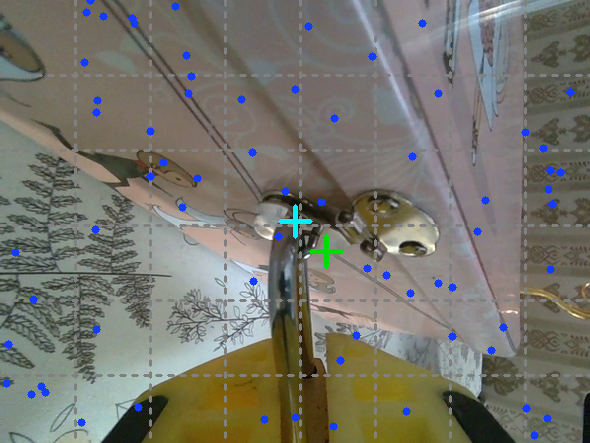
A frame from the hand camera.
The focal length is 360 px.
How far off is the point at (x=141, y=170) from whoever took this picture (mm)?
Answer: ~86 millimetres.
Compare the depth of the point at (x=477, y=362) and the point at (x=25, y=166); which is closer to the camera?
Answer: The point at (x=25, y=166).
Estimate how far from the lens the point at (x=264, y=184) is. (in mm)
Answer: ~76 millimetres.
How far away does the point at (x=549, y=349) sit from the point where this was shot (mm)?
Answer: ~574 millimetres.
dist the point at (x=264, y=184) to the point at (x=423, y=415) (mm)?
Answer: ~52 millimetres.
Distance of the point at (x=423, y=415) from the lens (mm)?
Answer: ~58 millimetres.
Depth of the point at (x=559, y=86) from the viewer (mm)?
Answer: ~611 millimetres.
